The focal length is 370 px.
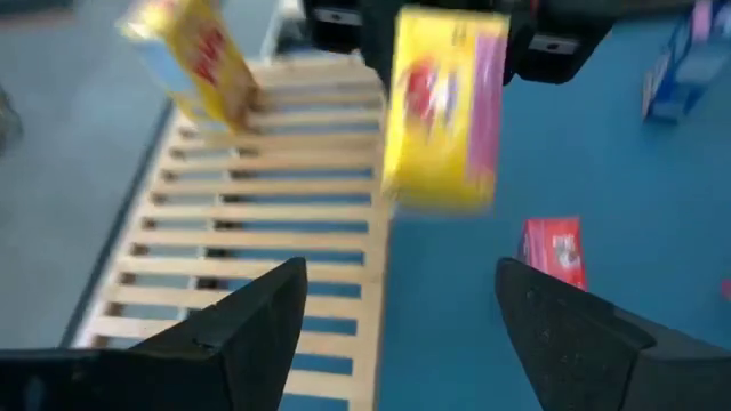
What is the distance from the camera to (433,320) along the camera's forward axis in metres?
0.421

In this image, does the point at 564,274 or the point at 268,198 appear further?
the point at 268,198

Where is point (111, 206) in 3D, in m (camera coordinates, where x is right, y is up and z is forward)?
(-1.202, 0.015, 1.714)

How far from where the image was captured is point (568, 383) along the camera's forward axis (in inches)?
2.91

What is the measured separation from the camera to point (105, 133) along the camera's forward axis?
77.29 inches

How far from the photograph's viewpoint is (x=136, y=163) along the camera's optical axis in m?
1.809

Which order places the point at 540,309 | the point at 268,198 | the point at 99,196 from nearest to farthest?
1. the point at 540,309
2. the point at 268,198
3. the point at 99,196

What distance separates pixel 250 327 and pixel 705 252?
1.700 ft

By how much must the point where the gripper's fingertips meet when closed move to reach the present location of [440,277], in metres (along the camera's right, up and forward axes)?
(0.076, -0.063, 0.334)

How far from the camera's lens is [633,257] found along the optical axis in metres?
0.415

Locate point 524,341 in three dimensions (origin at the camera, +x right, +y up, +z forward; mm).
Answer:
(38, -32, 90)

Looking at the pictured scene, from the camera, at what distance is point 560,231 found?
31.9 cm

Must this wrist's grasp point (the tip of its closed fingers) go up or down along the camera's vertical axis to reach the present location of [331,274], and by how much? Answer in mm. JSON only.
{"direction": "down", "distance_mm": 32}

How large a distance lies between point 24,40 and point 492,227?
353.2 centimetres

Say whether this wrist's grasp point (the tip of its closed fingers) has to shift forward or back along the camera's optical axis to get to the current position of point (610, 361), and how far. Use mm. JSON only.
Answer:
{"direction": "back", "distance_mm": 47}

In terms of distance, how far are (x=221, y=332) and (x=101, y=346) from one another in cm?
32.8

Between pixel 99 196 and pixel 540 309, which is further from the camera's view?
pixel 99 196

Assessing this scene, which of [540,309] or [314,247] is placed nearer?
[540,309]

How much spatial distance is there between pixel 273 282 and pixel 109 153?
224.5cm

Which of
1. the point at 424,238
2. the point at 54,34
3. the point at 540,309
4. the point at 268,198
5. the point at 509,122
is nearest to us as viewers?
the point at 540,309

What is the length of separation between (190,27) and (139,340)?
258 millimetres

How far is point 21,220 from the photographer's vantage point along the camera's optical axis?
1.785m

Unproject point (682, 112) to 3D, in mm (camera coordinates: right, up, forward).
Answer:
(401, 124, 468)

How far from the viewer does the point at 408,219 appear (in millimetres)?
488

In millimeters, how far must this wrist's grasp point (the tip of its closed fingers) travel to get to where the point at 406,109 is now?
57

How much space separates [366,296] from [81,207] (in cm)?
200.9

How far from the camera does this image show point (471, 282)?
0.433 metres
